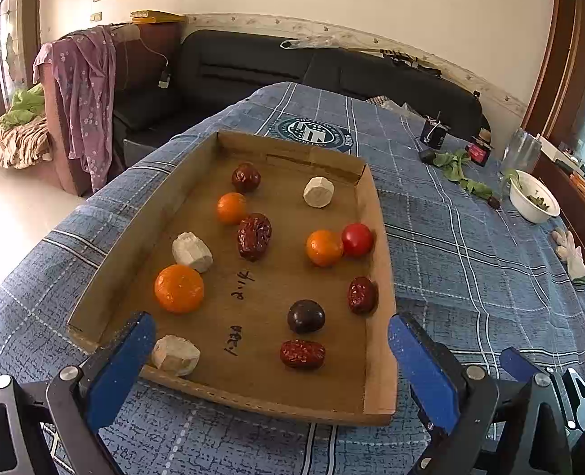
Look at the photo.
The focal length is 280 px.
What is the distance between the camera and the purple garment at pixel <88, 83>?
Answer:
877 mm from the camera.
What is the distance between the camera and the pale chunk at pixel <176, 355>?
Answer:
142 mm from the camera.
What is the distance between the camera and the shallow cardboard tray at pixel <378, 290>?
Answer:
214 mm from the camera.
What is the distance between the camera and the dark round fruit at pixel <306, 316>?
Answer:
186 mm from the camera.
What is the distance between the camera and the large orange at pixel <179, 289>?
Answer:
172 mm from the camera.
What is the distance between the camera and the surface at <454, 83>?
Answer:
1218 mm from the camera.
